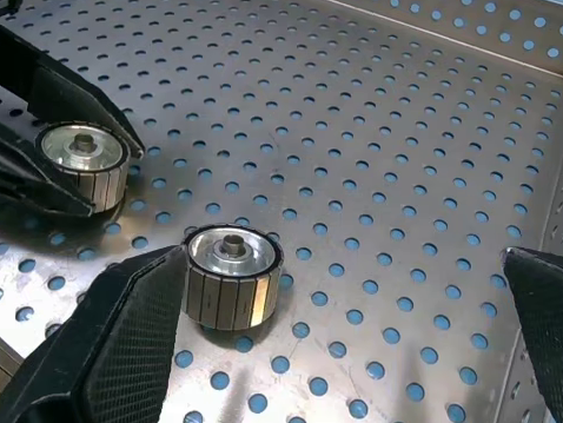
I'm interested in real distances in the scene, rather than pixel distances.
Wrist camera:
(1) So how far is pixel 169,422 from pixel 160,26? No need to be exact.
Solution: Somewhere around 0.23 m.
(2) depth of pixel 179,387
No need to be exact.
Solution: Looks like 0.15 m.
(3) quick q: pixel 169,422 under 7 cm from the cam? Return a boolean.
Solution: False
